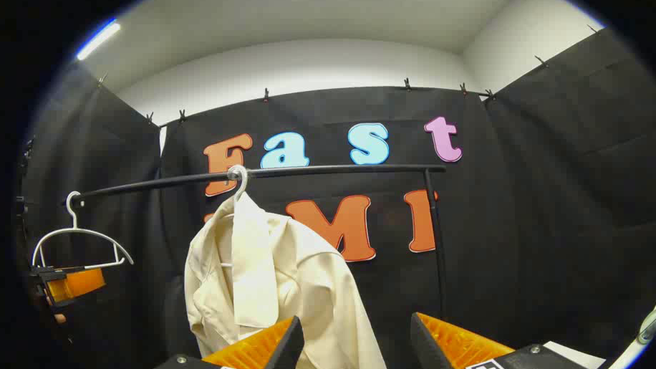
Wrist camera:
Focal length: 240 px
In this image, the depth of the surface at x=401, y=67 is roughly 2204 mm.
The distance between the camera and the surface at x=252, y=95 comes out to 1400 mm.
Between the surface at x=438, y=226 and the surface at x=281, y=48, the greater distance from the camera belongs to the surface at x=281, y=48.
